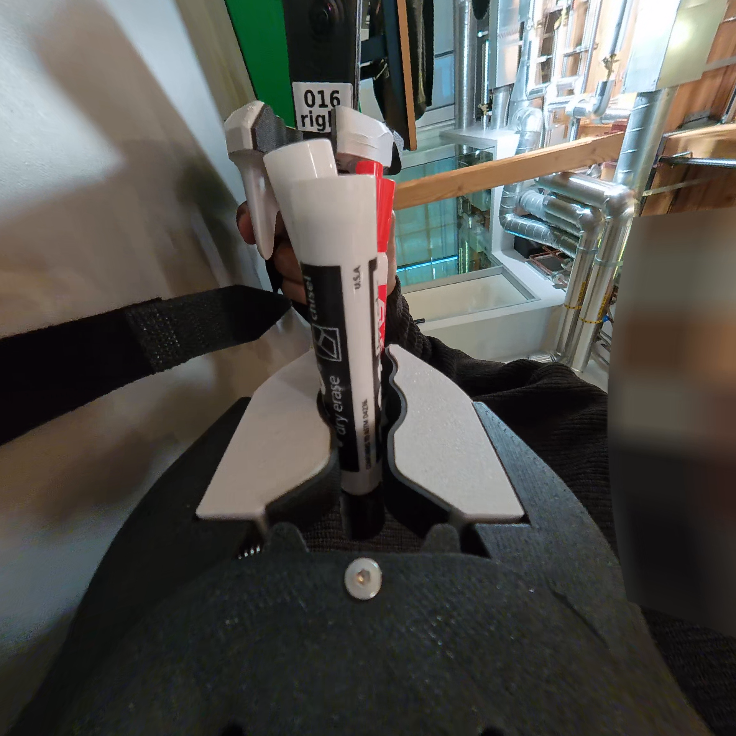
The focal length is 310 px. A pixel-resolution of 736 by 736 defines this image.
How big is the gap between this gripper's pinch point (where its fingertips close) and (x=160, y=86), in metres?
0.168

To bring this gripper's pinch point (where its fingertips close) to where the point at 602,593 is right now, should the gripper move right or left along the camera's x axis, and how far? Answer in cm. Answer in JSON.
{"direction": "right", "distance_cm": 4.1}

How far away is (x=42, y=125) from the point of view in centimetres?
9.2

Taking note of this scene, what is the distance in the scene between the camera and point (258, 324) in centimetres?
11.3

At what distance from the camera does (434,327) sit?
10.630 feet

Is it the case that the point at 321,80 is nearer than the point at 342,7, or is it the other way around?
the point at 342,7

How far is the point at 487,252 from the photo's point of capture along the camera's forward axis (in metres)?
4.596

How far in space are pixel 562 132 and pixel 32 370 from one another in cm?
470.2

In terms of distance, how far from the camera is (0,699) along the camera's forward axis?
0.062m

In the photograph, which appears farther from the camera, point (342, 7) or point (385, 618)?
point (342, 7)

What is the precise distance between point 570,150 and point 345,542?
3290 mm

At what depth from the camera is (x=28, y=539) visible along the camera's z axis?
0.233ft

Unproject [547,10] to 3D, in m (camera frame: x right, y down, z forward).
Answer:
(1.831, -3.645, 3.149)

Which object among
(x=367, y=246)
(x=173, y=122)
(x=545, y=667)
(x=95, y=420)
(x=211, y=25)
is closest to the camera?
(x=545, y=667)

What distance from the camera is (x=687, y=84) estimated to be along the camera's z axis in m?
2.196

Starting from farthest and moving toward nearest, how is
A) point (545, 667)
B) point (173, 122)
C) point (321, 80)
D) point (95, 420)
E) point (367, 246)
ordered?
point (321, 80) > point (173, 122) > point (95, 420) > point (367, 246) > point (545, 667)

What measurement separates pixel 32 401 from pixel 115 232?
0.069 metres

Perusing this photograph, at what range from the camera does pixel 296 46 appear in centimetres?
18.7

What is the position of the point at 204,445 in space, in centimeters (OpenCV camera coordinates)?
(-4.1, 2.0, 7.9)

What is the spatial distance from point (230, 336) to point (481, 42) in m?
6.137

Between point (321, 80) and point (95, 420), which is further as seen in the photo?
point (321, 80)

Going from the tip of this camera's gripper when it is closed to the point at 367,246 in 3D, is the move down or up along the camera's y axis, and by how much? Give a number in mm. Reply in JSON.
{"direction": "up", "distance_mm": 18}

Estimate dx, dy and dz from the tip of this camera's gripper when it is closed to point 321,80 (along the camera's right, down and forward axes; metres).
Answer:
(-0.029, -0.176, 0.054)

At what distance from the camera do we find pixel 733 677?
19.1 cm

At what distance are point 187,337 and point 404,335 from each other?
0.311m

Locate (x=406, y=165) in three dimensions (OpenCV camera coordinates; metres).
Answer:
(0.593, -3.082, 4.707)

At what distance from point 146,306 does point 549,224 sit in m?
4.027
